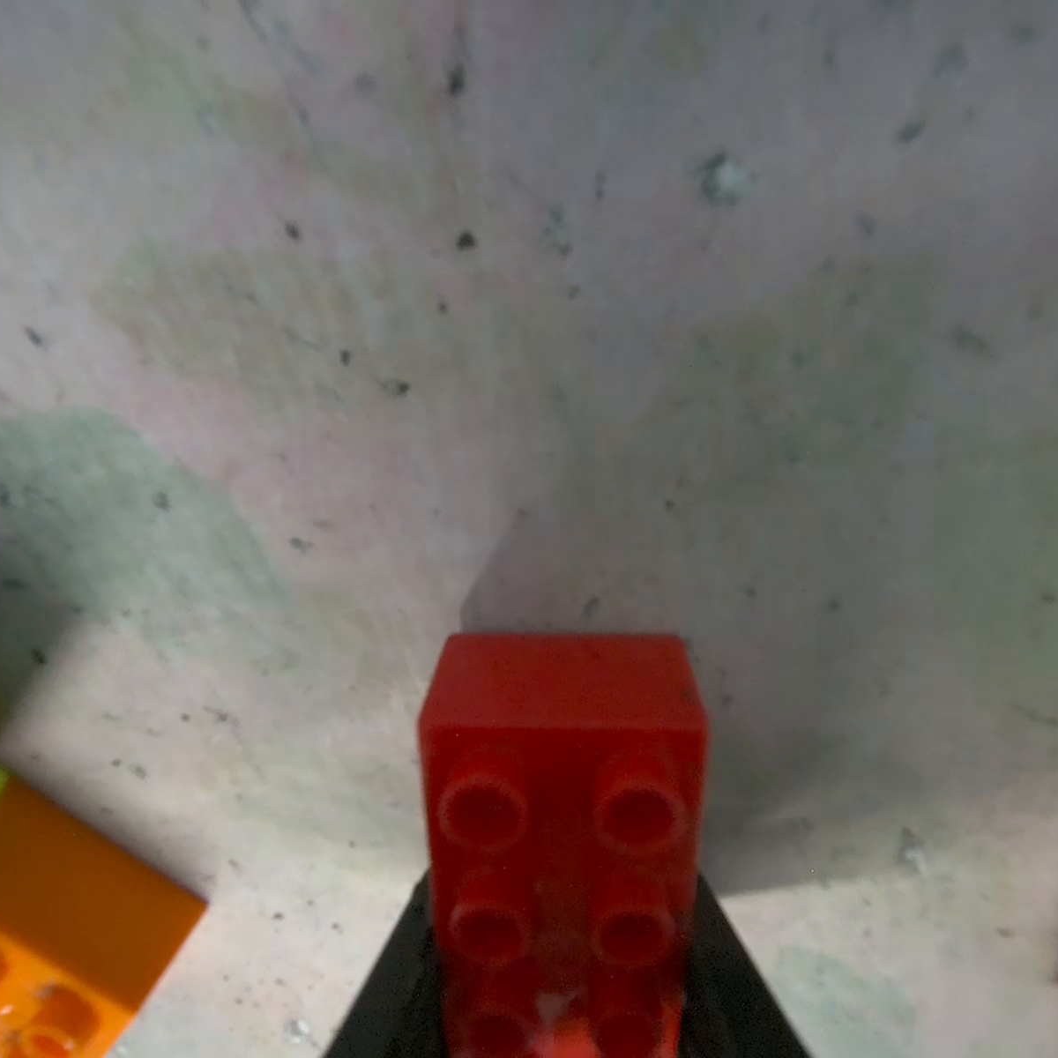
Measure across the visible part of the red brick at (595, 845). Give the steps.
True span ≈ 3.1 cm
Opposite edges: (429, 845), (697, 845)
Apparent span = 697 - 429 = 268 px
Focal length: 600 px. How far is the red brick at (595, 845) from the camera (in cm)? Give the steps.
Depth = focal length * true span / apparent span = 600 * 3.1 / 268 = 6.9 cm
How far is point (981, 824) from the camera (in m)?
0.085
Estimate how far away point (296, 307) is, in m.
0.071
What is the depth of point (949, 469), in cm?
6.8
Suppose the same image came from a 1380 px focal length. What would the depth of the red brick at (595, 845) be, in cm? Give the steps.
Depth = focal length * true span / apparent span = 1380 * 3.1 / 268 = 16.0 cm
